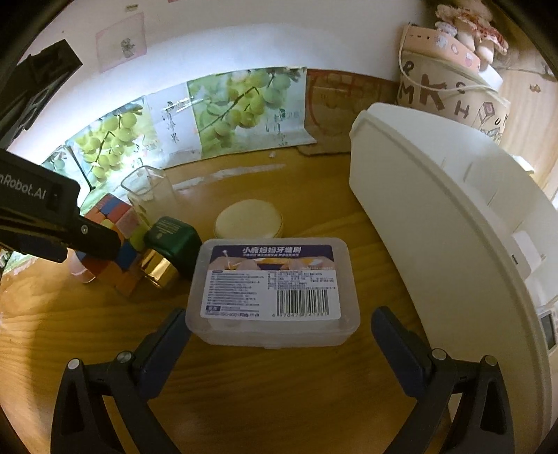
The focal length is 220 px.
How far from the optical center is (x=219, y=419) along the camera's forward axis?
91 millimetres

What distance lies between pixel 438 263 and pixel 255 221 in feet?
0.418

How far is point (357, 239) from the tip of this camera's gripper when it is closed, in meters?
0.083

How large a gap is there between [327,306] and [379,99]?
352mm

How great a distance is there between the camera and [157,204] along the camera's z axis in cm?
13.6

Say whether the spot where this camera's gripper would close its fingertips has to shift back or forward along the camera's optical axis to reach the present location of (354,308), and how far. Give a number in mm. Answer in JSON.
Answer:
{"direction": "back", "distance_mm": 29}

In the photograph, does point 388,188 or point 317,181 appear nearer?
point 388,188

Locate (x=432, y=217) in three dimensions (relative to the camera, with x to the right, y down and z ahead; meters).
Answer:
(0.081, -0.016, 0.095)

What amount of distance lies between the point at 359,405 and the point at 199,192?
23.0cm

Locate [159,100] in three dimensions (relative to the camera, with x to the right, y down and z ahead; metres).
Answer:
(-0.160, -0.190, 0.198)

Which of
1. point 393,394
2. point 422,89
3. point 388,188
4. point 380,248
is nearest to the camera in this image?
point 393,394

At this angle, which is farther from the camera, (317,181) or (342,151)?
(342,151)

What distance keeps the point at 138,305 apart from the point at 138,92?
0.847 feet

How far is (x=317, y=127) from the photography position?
293mm

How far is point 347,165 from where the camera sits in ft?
0.772

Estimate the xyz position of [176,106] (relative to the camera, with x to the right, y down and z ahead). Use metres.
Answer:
(-0.139, -0.185, 0.213)

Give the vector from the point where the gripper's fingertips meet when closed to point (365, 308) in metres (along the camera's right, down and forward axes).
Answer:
(0.055, 0.004, 0.004)

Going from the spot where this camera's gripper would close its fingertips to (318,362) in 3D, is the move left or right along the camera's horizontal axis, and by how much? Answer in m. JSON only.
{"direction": "right", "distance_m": 0.021}

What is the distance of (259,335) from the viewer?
99 mm

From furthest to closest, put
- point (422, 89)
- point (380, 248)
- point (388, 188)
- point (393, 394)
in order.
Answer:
point (422, 89) → point (380, 248) → point (388, 188) → point (393, 394)

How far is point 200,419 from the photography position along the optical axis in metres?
0.089

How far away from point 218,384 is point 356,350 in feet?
0.281

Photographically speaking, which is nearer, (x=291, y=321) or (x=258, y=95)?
(x=291, y=321)

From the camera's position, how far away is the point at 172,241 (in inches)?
4.81

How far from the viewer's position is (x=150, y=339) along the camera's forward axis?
0.074 meters

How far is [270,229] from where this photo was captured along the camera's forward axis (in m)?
0.155

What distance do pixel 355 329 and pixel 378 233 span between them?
0.314 ft
